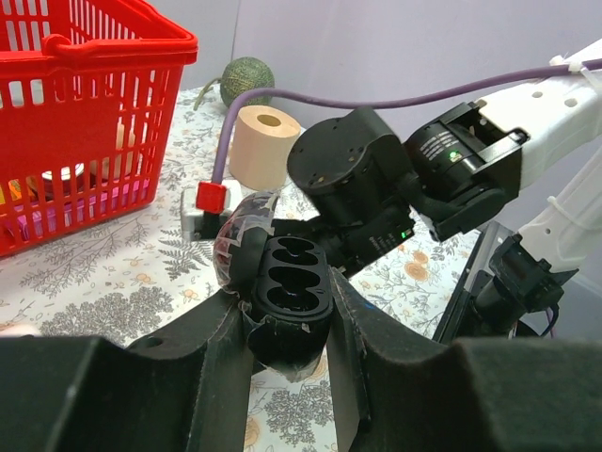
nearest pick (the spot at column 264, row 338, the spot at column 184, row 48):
spot at column 264, row 338
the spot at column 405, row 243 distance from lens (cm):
63.9
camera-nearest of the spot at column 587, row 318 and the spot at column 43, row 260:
spot at column 43, row 260
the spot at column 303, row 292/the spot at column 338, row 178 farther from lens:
spot at column 338, row 178
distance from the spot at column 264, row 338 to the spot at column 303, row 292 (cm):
2.0
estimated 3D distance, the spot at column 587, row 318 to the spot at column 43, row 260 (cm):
82.7
